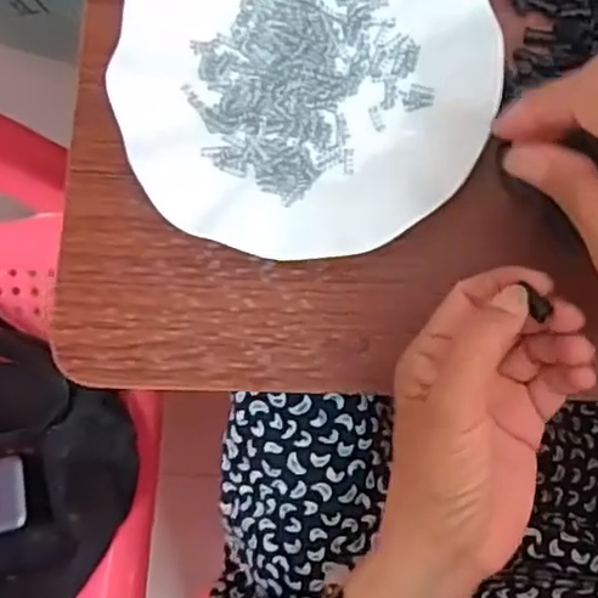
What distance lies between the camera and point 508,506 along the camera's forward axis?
301 mm

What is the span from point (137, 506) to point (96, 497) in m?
0.046

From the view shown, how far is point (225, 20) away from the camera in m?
0.386

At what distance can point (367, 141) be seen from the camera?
1.204 ft

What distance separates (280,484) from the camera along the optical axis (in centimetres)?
45.8

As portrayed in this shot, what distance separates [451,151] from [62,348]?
0.216m

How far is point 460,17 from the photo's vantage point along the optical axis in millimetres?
351

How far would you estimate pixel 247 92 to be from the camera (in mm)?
380

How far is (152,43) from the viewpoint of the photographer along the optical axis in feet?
1.250

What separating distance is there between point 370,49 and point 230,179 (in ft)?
0.321

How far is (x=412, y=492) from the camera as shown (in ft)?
0.949

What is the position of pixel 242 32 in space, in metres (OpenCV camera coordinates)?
(-0.027, -0.139, 0.385)

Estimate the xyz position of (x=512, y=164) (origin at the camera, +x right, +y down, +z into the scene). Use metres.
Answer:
(0.085, -0.053, 0.279)

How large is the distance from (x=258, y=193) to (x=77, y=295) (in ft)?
0.347

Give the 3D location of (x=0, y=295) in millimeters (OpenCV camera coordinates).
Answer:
(-235, -5, 652)

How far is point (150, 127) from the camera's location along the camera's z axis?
0.372 m

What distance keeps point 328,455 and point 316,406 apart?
0.030m
